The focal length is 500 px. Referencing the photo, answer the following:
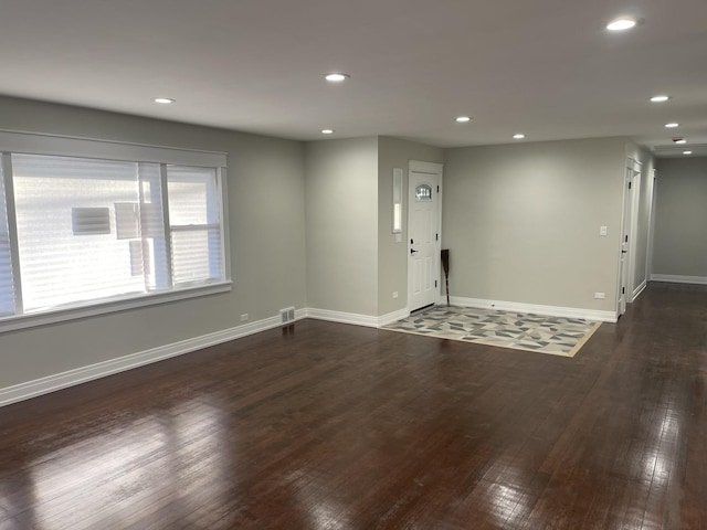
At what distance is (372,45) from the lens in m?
2.57

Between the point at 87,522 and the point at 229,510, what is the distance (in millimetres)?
669

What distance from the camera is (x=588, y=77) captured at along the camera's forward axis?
10.6ft

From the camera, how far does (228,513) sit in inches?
96.7

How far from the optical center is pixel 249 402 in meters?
3.90

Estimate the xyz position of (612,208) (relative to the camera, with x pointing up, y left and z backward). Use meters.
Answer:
(0.72, -3.29, -6.29)

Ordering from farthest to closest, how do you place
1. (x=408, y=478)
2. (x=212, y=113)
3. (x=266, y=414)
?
1. (x=212, y=113)
2. (x=266, y=414)
3. (x=408, y=478)

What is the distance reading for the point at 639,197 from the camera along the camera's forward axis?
7637 millimetres

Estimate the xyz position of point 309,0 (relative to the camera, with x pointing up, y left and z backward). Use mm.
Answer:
(1075, 177, -2016)

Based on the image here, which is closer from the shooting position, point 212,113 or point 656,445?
point 656,445

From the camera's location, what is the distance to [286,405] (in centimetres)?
382

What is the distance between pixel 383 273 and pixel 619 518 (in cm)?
416

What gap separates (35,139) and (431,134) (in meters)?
4.01

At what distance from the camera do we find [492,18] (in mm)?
2201

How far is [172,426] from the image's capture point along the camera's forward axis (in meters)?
3.47

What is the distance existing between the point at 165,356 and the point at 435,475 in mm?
3276

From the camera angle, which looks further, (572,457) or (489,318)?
(489,318)

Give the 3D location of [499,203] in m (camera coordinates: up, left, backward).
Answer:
(0.88, -2.09, -7.09)

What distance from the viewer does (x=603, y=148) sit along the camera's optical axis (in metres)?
6.27

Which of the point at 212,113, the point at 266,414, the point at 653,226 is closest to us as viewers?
the point at 266,414

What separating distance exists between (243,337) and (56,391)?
2087 mm

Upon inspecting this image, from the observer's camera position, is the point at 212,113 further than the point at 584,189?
No

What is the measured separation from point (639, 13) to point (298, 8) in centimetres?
148
